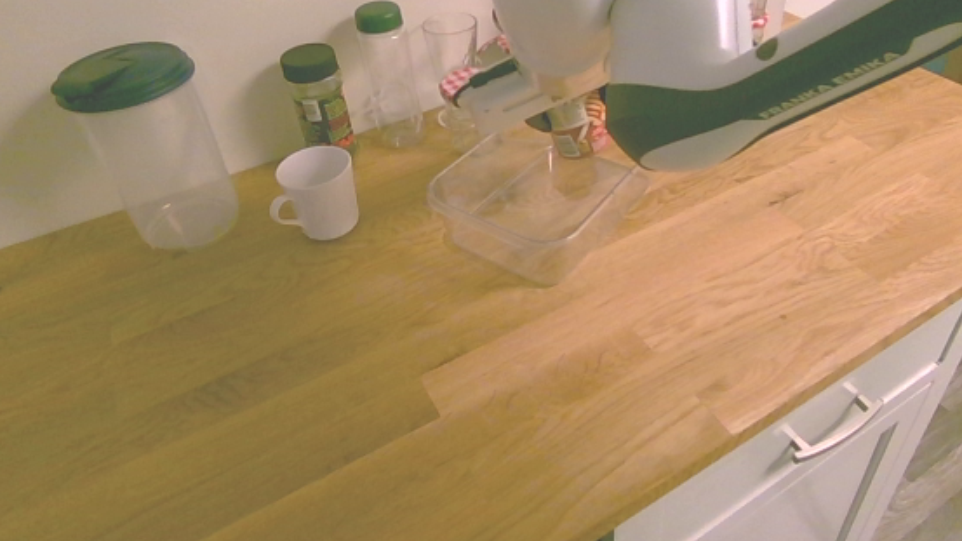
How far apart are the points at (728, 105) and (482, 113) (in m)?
0.263
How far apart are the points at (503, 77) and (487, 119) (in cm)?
5.1
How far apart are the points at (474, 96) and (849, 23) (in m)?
0.331
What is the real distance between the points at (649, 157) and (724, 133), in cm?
5.3
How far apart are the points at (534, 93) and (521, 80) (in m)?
0.033
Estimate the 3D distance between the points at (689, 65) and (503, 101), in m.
0.216
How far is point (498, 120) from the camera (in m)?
0.644
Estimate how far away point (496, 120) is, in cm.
64.3
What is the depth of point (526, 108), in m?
0.644
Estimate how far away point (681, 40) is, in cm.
43.4
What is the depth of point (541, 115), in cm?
70.3
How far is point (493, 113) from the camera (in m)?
0.622
